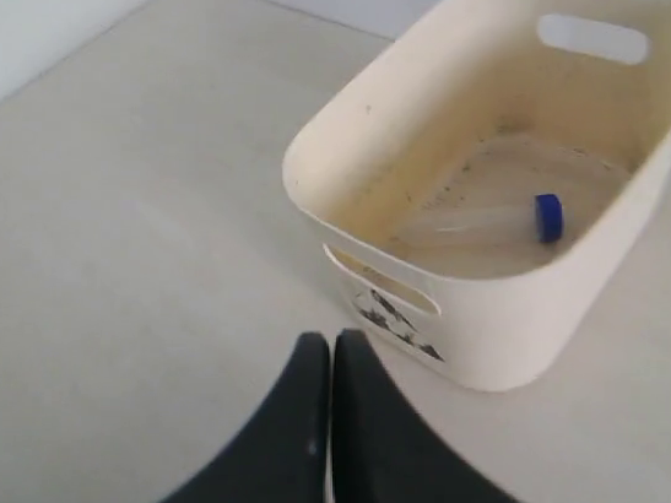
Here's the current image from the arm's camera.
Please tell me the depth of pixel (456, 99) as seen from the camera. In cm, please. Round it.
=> Pixel (456, 99) sits about 47 centimeters away.
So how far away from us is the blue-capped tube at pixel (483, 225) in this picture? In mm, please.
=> It's about 463 millimeters away.
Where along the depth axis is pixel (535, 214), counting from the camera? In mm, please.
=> 454 millimeters.
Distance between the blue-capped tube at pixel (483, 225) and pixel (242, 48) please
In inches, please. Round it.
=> Roughly 16 inches in a straight line.
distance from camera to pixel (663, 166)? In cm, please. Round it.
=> Looks like 33 centimeters.
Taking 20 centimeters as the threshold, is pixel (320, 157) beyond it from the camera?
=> yes
